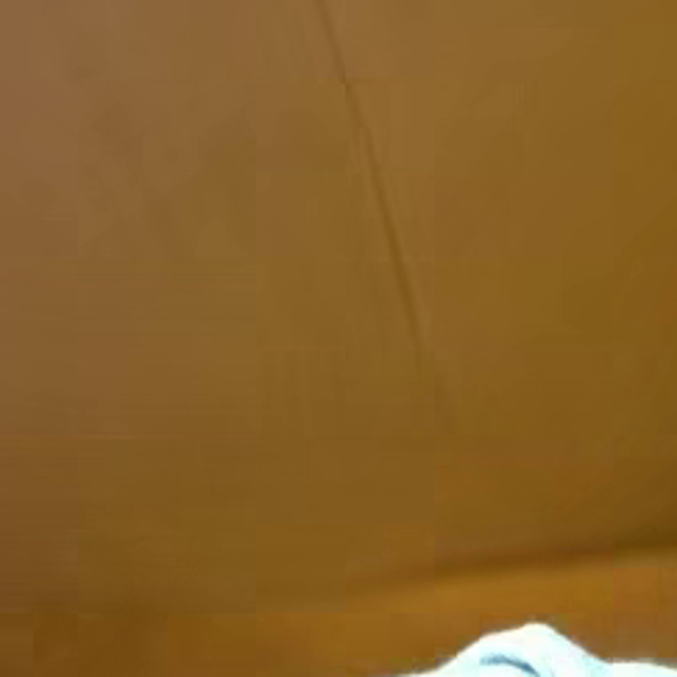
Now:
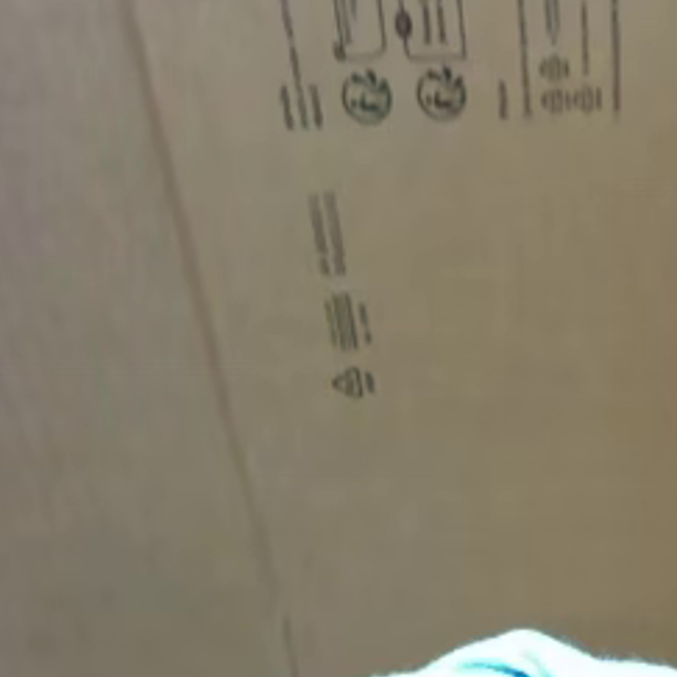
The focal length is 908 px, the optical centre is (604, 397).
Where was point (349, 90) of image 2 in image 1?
out of view
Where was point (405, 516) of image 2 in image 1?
[447, 79]
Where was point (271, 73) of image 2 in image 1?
out of view
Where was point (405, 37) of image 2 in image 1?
out of view
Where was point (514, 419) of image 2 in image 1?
[512, 2]
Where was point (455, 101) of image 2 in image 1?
out of view
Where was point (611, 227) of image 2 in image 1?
out of view
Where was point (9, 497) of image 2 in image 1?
[194, 81]
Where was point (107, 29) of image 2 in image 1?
out of view
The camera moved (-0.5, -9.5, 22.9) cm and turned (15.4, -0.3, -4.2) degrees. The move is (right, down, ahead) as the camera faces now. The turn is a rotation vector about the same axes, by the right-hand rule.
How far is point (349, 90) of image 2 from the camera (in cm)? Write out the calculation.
Match in image 1: out of view, so can't triangulate
Depth ≈ 29.2 cm
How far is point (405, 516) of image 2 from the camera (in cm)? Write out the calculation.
Match in image 1: (447, 79)
Lens distortion: small
Corrected for the turn = (447, 79) rotated by (-15.4, 0.3, 4.2) degrees = (474, 325)
Shift in y = 325 − 516 = -191 px
Pixels from centre = 325 − 397 = -72 px
Depth = (focal length × move down − pixels from centre × move ahead) / shift = (908 × (-9.5) − (-72) × 22.9) / (-191) = (-8626 − (-1648.8)) / (-191) = -6977.2 / (-191) = 36.5 cm
